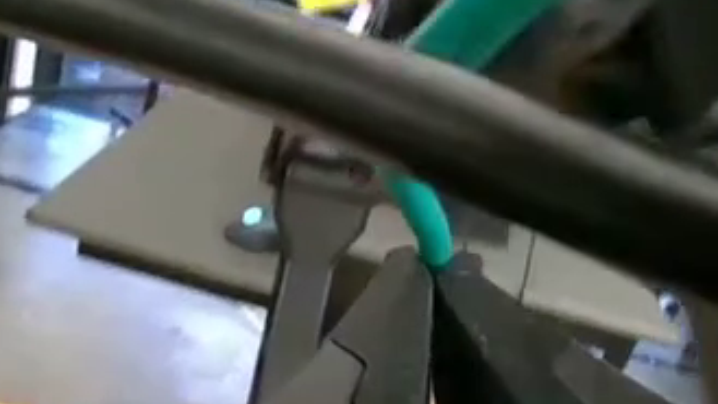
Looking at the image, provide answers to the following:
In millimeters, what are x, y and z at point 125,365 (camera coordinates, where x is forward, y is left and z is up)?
(2009, 656, -458)

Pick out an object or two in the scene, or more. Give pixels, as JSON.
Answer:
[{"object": "green cord", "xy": [413, 219]}, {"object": "dark cable", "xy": [197, 25]}]

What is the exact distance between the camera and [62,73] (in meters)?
3.171

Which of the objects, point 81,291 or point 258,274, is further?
point 81,291

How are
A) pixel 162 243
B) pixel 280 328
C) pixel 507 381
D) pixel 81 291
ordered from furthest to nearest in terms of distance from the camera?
pixel 81 291 > pixel 162 243 > pixel 280 328 > pixel 507 381

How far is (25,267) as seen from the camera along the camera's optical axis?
2281 millimetres

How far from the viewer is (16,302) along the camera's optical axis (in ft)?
6.926

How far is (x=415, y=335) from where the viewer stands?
7.8cm

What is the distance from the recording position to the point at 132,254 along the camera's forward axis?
32.48 inches

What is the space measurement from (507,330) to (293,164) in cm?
44.0

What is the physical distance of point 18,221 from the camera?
2.521 m

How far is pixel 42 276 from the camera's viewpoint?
89.51 inches

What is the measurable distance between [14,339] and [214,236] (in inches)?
53.47

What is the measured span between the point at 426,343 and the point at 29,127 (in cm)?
349.9

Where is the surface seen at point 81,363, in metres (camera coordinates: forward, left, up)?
(1.967, 0.764, -0.443)

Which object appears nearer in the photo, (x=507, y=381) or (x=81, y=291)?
(x=507, y=381)

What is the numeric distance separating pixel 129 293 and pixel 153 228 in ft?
5.137

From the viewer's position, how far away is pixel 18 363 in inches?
74.57
